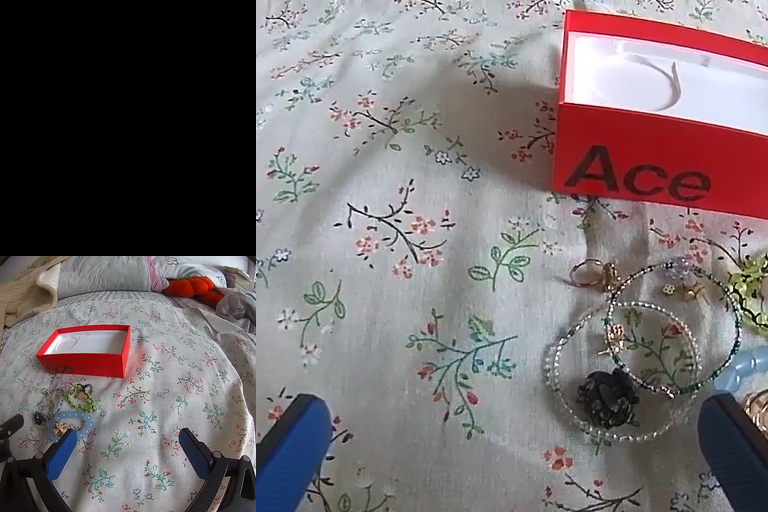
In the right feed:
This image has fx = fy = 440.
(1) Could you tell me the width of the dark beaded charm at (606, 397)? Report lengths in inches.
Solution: My estimate is 0.9 in.
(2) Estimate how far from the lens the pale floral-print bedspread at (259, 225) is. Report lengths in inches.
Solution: It's 8.1 in away.
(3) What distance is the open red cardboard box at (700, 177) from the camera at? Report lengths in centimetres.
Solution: It's about 19.2 cm away.
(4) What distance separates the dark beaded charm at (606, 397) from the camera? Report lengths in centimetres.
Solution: Somewhere near 16.2 cm.
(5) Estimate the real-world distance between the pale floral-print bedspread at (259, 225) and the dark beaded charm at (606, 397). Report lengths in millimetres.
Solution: approx 191 mm
